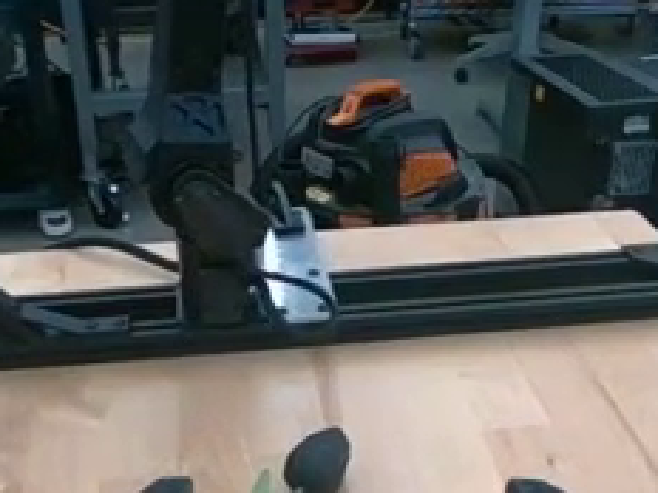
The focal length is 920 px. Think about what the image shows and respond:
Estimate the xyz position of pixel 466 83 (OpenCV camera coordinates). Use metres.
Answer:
(0.550, -0.649, 3.889)

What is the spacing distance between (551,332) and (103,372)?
0.33 metres

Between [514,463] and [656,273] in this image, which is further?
[656,273]

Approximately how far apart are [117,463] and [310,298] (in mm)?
196

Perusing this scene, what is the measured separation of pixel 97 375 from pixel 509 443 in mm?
283

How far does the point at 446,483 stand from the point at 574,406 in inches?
4.61

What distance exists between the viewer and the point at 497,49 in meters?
4.01

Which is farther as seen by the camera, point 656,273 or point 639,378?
point 656,273

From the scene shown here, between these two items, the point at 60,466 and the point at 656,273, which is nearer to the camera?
the point at 60,466

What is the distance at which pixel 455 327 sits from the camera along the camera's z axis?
674mm

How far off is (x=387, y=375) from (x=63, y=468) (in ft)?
0.74

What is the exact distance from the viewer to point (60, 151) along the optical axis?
285.8cm

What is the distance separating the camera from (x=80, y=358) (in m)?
0.64

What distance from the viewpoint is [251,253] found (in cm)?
63.8

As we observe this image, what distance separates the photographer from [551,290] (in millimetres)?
708

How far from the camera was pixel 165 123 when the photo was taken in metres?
0.58

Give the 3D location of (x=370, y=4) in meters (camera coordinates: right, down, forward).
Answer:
(0.184, -1.142, 4.578)

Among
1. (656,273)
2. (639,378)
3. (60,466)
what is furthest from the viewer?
(656,273)

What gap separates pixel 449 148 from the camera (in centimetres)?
196.2

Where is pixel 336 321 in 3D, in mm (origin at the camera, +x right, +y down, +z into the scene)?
(4, 55, 659)

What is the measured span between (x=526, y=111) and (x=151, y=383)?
2.05 m

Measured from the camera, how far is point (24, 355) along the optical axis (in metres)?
0.63

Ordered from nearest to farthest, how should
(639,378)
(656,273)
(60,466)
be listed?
1. (60,466)
2. (639,378)
3. (656,273)
